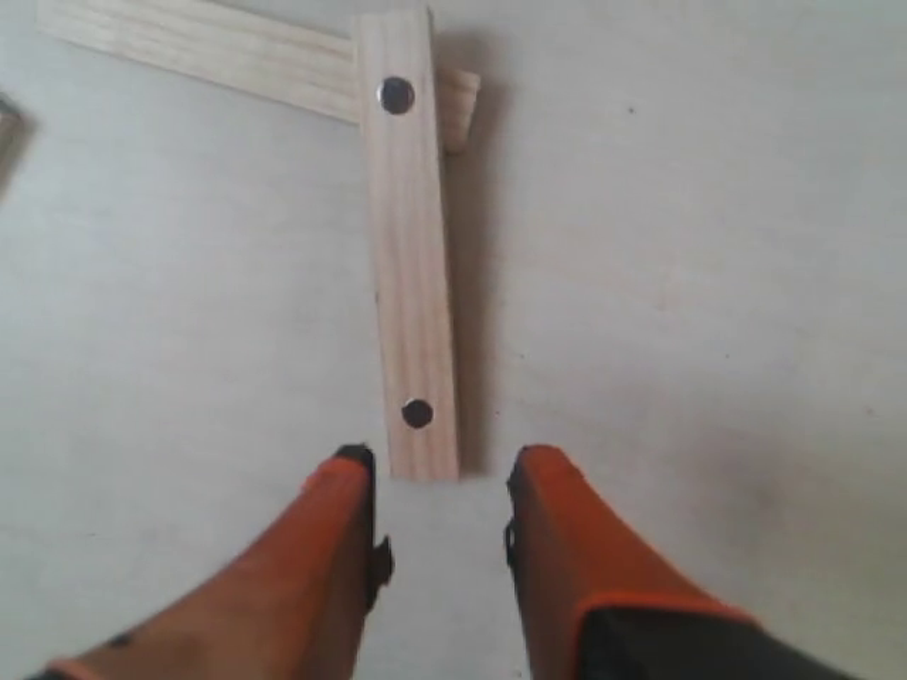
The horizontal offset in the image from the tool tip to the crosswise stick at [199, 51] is 6 cm left.
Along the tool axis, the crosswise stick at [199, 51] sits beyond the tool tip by 8 cm.
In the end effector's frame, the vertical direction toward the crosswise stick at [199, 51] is up.
